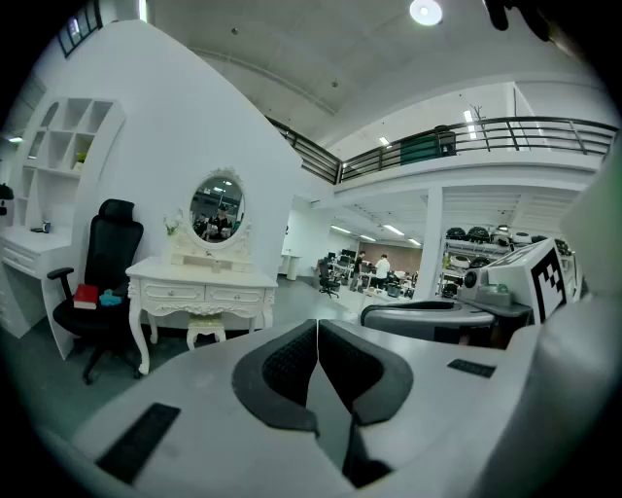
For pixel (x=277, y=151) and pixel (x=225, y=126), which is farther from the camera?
pixel (x=277, y=151)
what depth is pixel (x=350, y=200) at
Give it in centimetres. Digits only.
346.9
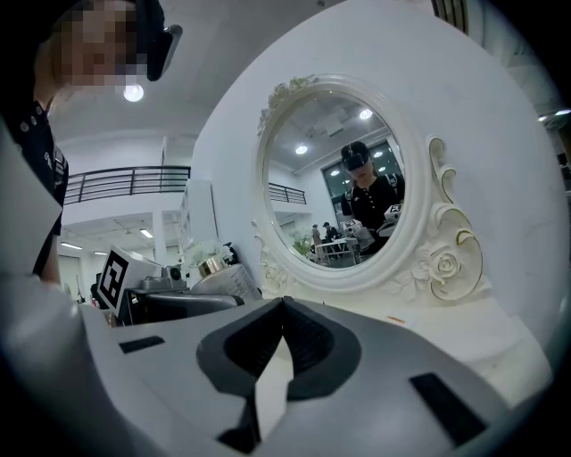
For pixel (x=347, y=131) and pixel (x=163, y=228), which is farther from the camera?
pixel (x=163, y=228)
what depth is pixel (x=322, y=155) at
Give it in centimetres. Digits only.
36.1
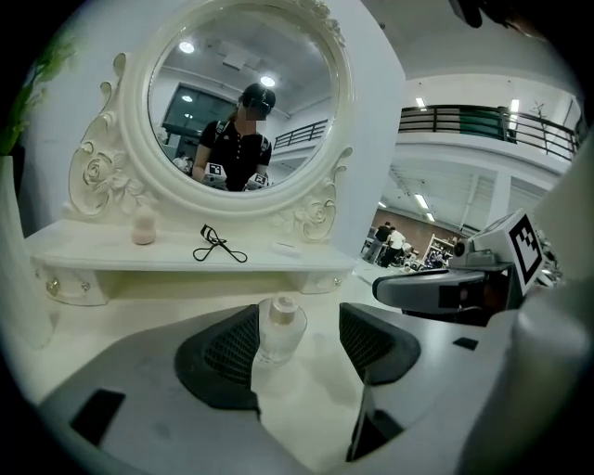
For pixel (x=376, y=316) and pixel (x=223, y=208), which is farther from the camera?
pixel (x=223, y=208)
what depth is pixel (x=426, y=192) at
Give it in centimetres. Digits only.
299.3
